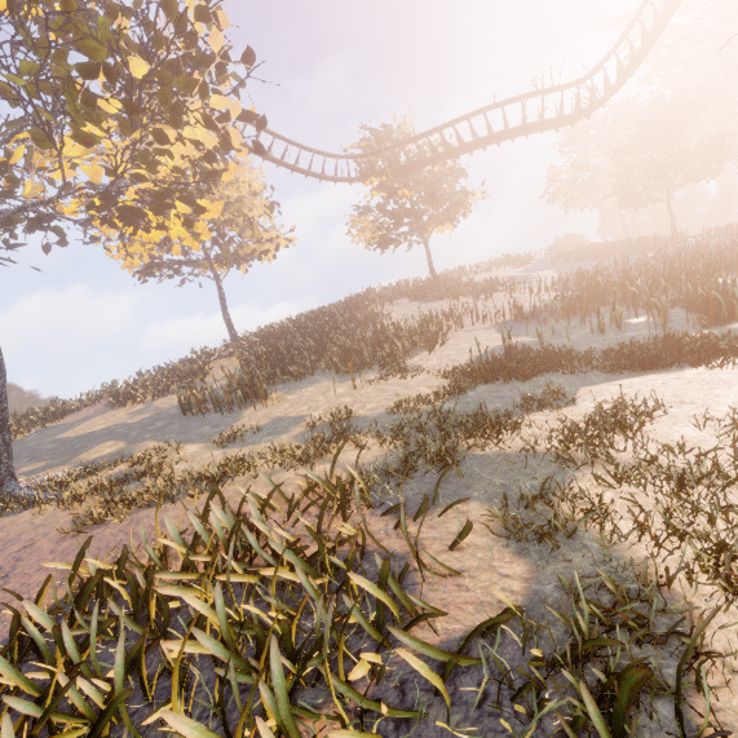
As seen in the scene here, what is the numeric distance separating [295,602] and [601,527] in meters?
3.31

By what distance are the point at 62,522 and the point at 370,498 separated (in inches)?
256

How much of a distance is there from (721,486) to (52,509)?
39.4ft

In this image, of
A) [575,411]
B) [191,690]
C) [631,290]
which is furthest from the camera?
[631,290]

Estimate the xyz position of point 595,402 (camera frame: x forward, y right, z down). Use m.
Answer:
(8.15, 4.57, 0.69)

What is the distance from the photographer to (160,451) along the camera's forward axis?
12.0 m

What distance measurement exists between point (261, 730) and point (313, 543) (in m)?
3.12

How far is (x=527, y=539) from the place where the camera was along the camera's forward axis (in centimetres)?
439

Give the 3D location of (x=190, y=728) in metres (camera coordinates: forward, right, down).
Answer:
(2.39, -1.03, 2.10)

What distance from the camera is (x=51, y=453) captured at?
49.6 ft

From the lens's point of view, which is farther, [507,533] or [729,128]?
[729,128]

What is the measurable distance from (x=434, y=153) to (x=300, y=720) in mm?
27220

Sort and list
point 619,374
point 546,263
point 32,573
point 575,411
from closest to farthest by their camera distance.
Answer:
point 32,573
point 575,411
point 619,374
point 546,263

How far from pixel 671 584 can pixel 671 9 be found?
27660mm

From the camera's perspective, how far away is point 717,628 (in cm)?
278

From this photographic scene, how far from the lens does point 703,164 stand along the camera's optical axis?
34321 millimetres

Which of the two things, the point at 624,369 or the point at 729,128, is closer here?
the point at 624,369

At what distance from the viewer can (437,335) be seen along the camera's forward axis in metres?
17.5

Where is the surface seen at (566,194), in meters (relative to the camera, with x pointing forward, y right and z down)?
(49.13, 23.69, -20.69)

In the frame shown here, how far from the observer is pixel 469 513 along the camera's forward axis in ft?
17.3

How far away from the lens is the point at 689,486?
4503mm

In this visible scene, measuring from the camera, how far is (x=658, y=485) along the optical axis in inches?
184

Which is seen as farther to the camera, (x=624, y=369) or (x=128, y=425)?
(x=128, y=425)
